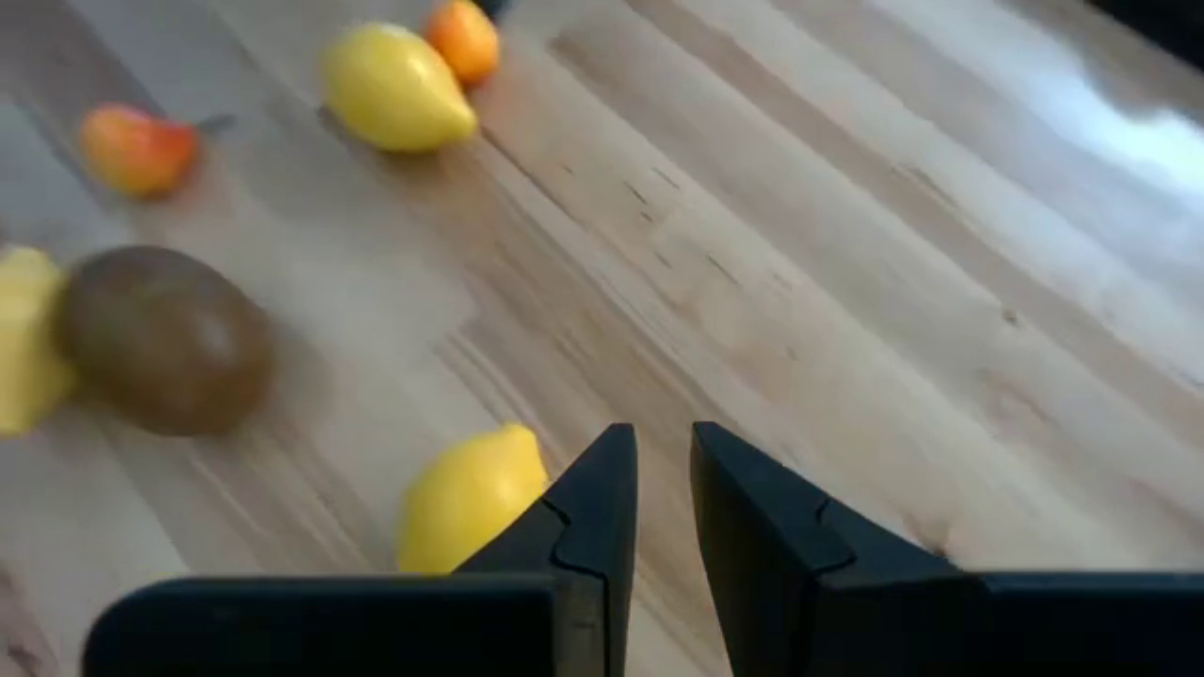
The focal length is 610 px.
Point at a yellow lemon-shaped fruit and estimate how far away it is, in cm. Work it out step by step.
Location: (482, 482)
Endpoints: (397, 550), (535, 443)
Size in pixels = √((535 - 397)² + (550 - 443)²) = 175 px
Physical size ≈ 5.0 cm
Distance from the camera = focal length · physical size / size in pixels = 610 · 5.0 / 175 = 17.4 cm
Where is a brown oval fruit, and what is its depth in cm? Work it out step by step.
Location: (160, 330)
Endpoints: (70, 277), (258, 402)
Size in pixels = √((258 - 70)² + (402 - 277)²) = 226 px
Physical size ≈ 6.8 cm
Distance from the camera = focal length · physical size / size in pixels = 610 · 6.8 / 226 = 18.4 cm
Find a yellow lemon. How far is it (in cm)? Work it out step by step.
Location: (34, 373)
Endpoints: (36, 251), (36, 420)
Size in pixels = 420 - 251 = 169 px
Physical size ≈ 5.7 cm
Distance from the camera = focal length · physical size / size in pixels = 610 · 5.7 / 169 = 20.6 cm
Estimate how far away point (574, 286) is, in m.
0.226
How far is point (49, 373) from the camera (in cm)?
19.4
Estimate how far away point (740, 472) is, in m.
0.083
